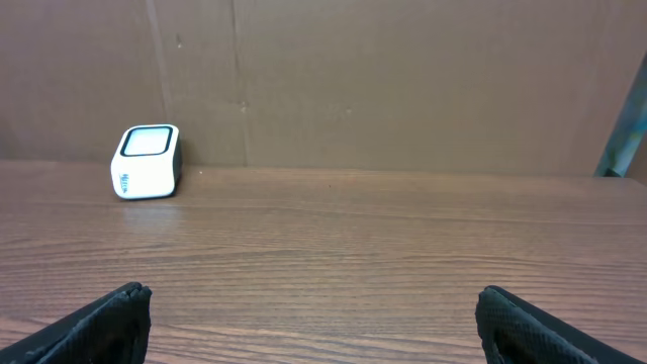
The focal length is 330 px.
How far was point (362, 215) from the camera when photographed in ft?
1.582

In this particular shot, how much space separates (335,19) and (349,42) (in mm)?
43

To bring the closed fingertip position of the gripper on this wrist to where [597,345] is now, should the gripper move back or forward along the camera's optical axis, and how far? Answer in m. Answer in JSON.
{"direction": "back", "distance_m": 0.033}

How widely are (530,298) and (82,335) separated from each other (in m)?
0.390

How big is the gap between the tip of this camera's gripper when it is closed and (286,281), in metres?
0.275

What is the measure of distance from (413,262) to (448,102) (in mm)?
320

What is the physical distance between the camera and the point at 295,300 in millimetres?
333

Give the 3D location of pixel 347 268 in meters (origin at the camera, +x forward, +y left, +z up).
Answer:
(0.378, -0.031, -0.101)

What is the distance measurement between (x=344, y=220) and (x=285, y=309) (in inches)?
6.90

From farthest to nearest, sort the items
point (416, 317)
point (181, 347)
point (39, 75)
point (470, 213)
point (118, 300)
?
point (39, 75)
point (470, 213)
point (416, 317)
point (181, 347)
point (118, 300)

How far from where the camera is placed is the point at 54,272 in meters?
0.366

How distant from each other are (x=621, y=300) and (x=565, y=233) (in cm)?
12.4

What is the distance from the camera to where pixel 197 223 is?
18.09 inches

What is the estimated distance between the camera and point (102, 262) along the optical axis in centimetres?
38.2

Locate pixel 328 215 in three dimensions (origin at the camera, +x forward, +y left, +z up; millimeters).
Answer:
(481, -11, -52)

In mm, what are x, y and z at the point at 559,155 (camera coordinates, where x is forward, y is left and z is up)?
(601, -442, 47)

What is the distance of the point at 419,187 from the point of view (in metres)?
0.567

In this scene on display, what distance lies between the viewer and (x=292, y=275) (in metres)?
0.366

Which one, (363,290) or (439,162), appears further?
(439,162)

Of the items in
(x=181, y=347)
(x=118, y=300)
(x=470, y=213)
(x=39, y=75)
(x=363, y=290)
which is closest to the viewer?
(x=118, y=300)

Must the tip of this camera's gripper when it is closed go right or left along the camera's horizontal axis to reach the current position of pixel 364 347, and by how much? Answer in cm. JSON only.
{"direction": "right", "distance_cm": 3.8}

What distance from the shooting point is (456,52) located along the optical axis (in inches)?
21.20

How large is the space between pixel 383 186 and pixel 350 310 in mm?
283

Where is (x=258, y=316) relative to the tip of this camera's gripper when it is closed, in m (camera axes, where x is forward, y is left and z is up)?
(0.219, 0.060, -0.096)

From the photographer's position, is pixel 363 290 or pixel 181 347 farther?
pixel 363 290

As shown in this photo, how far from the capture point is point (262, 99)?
59.2cm

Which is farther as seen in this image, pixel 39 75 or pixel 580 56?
pixel 39 75
